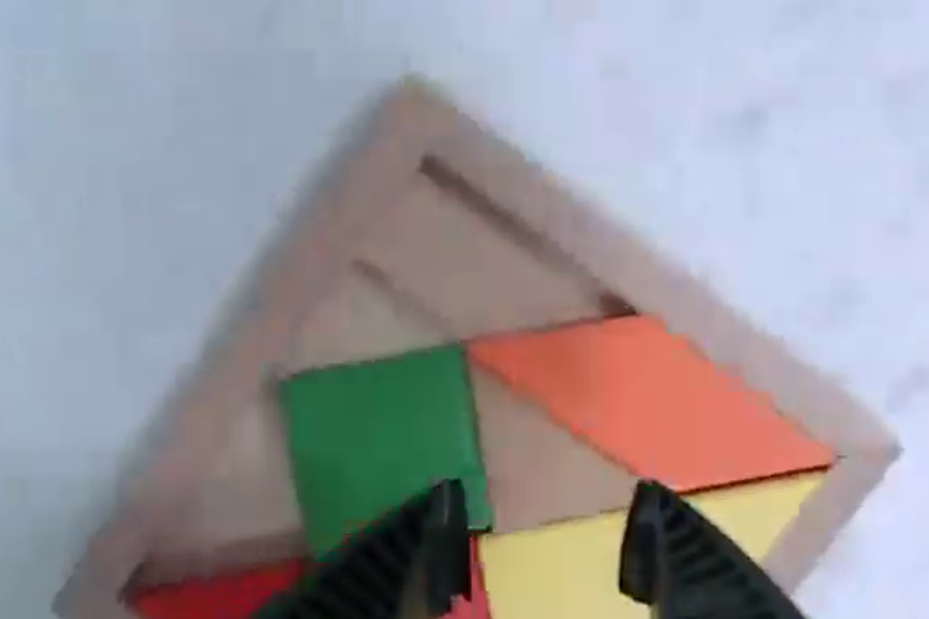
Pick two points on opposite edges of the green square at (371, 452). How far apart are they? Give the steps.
Physical size ≈ 3.6 cm
Edge pixels: (290, 466), (476, 434)
Size in the image = √((476 − 290)² + (466 − 434)²) = 189 px
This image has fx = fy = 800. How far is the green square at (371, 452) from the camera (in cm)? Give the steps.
Depth = focal length × physical size / size in the image = 800 × 3.6 / 189 = 15.2 cm
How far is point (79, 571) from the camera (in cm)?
16.3
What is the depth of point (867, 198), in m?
0.156
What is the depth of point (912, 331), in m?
0.158
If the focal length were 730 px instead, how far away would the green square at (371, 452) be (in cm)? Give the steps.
Depth = focal length × physical size / size in the image = 730 × 3.6 / 189 = 13.9 cm
